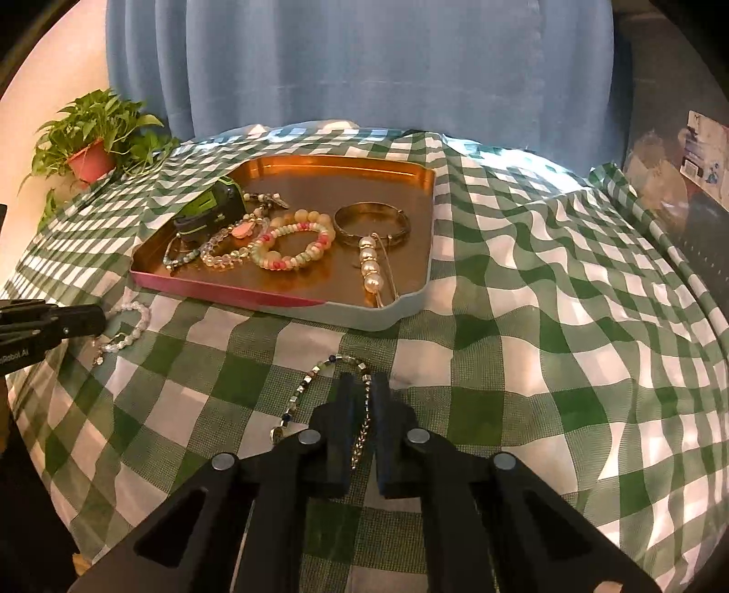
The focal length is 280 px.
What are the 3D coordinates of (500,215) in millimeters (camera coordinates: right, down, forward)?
(141, -97, 251)

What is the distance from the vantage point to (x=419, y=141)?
1.302ft

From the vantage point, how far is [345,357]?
0.137m

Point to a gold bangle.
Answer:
(372, 224)

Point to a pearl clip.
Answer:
[372, 269]

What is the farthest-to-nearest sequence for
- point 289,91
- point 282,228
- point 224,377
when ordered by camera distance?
point 289,91
point 282,228
point 224,377

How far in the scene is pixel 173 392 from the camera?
0.399 feet

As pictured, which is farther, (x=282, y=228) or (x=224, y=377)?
(x=282, y=228)

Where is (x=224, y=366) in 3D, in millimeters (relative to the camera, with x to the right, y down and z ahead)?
(-74, 30, 135)

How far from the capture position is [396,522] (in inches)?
3.39

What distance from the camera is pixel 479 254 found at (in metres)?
0.197

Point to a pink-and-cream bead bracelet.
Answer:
[292, 249]

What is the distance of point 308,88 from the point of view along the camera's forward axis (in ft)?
1.400

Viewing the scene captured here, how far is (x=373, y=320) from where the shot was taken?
14.2 centimetres

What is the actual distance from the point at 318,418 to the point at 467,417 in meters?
0.066

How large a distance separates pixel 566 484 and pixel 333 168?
37.4 centimetres

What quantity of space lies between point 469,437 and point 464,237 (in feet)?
0.540

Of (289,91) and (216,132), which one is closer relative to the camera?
(289,91)

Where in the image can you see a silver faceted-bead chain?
[307,378]

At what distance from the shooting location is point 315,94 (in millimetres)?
440

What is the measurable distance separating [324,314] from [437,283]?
76 millimetres
